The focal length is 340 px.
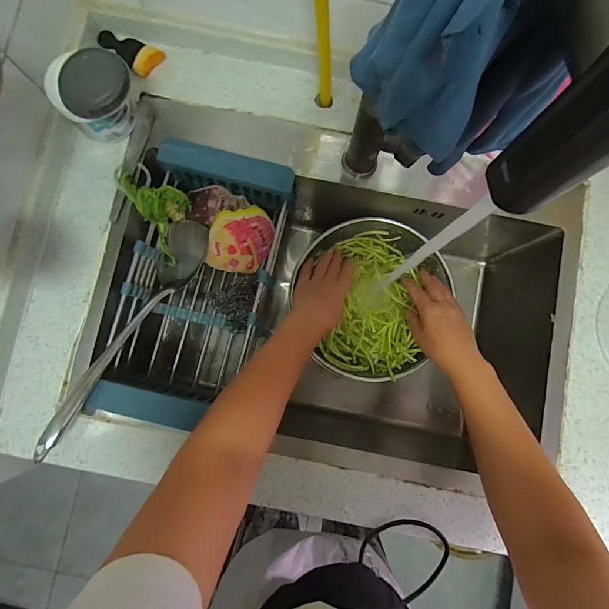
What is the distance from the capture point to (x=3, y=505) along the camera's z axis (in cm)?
115.3

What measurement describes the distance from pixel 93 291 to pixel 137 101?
276 mm

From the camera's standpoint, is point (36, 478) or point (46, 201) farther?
point (36, 478)

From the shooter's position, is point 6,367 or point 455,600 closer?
point 6,367

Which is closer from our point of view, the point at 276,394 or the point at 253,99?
the point at 276,394

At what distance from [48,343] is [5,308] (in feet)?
0.210

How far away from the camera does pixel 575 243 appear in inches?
18.50

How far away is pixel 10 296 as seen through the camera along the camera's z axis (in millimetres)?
427

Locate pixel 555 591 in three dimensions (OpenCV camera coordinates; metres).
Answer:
(0.207, 0.237, 0.278)

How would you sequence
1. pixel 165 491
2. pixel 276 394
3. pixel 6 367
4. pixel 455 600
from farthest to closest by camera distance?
pixel 455 600
pixel 6 367
pixel 276 394
pixel 165 491

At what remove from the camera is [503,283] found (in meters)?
0.617

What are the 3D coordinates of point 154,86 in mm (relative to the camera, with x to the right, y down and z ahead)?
(-214, -311, 480)

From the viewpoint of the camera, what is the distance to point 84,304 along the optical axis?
450 millimetres

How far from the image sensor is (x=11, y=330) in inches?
16.94

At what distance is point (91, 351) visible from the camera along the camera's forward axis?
447 millimetres

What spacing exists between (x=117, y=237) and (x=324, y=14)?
368 mm

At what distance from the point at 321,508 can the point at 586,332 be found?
424mm

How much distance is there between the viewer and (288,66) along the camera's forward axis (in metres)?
0.479

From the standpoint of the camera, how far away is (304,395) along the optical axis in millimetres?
1067

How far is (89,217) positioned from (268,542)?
2.160ft

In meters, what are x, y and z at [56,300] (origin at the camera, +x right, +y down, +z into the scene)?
(-0.327, -0.005, 0.445)

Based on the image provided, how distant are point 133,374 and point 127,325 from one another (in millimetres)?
95

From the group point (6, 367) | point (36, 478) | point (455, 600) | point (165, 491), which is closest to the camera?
point (165, 491)
